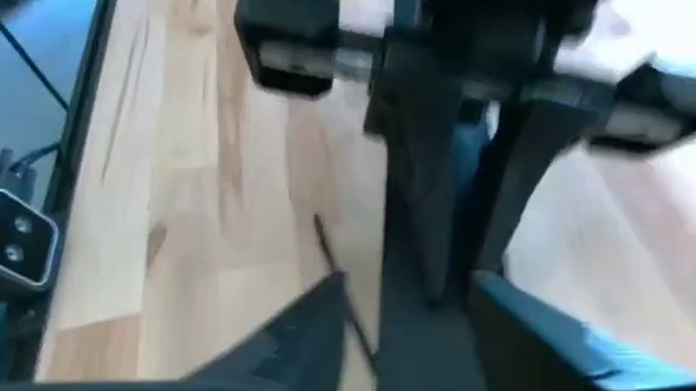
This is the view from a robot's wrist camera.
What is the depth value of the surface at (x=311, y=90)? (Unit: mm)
185 millimeters.
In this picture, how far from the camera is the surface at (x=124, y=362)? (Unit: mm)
226 millimeters.
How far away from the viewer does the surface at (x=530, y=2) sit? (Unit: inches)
5.7 inches.
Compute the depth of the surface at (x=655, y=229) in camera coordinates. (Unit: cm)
22.7 centimeters.
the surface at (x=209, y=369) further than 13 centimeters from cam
No.
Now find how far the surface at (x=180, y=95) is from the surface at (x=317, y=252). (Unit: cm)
18.2 centimeters.
